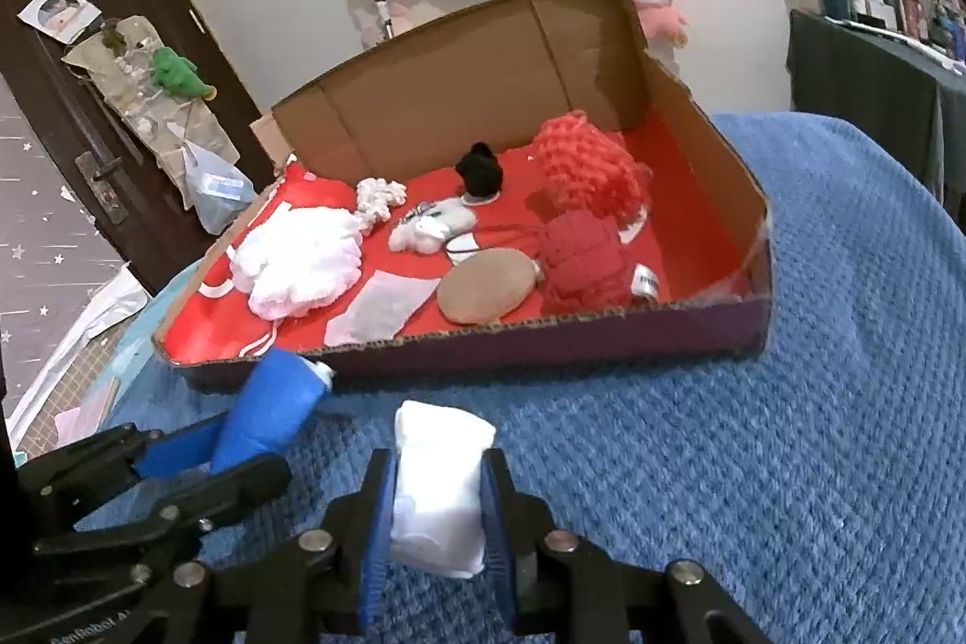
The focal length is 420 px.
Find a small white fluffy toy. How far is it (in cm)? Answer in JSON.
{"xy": [428, 226], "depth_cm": 26.3}
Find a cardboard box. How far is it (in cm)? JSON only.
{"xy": [493, 70], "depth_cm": 29.2}
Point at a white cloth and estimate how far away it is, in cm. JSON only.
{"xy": [435, 509], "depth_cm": 10.7}
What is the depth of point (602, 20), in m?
0.230
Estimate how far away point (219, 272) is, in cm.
31.8
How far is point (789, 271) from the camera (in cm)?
14.9
